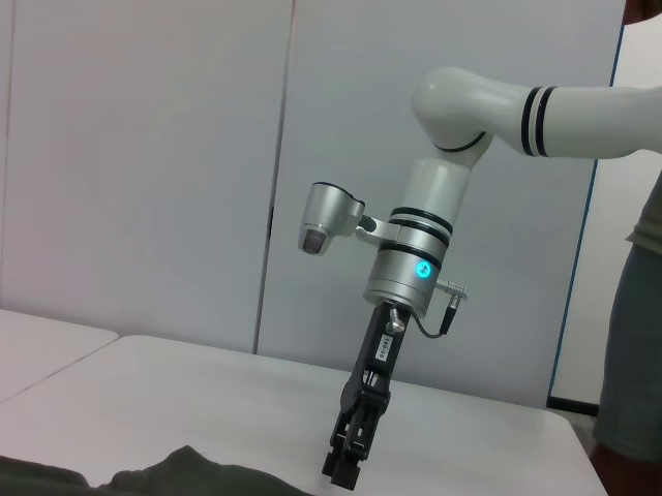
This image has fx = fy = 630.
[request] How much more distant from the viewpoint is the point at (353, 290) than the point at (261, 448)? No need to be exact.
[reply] Approx. 226 mm
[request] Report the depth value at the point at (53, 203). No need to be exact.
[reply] Approx. 856 mm
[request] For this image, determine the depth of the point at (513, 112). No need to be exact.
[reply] Approx. 512 mm
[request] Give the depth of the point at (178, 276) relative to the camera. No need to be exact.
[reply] Approx. 844 mm
